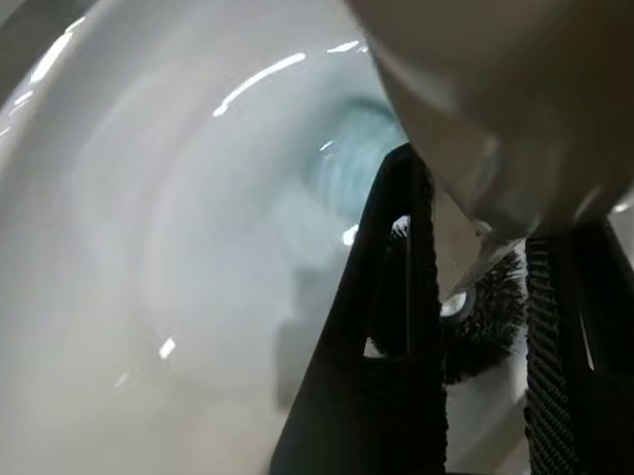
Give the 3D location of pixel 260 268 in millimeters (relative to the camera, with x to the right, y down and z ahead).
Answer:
(-34, 19, 434)

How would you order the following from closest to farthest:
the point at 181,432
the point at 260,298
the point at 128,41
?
1. the point at 128,41
2. the point at 181,432
3. the point at 260,298

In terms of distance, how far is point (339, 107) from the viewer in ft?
1.44

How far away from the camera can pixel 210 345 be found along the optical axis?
1.367ft

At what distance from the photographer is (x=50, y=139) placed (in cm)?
35.4

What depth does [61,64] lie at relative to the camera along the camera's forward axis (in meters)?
0.34

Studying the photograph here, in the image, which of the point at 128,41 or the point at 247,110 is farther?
the point at 247,110

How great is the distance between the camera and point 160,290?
0.41 metres

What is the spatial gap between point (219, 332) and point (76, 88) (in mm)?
162

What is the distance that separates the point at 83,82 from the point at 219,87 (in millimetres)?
77

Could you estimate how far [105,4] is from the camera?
33.1cm

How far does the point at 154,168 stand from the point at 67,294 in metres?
0.08

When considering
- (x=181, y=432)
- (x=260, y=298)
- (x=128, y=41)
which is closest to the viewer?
(x=128, y=41)

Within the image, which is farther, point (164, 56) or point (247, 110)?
point (247, 110)

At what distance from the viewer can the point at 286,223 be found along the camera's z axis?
44.3cm

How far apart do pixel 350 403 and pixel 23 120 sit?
0.30 m

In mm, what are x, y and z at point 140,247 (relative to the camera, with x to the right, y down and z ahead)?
(-101, 5, 408)

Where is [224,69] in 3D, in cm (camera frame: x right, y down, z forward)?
(-5.3, -9.8, 39.3)

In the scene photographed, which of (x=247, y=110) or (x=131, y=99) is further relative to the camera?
(x=247, y=110)

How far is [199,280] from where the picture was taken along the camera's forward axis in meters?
0.42

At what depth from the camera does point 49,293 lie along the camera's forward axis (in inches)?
14.88

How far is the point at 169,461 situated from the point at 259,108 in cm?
20.8

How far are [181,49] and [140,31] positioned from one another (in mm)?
26
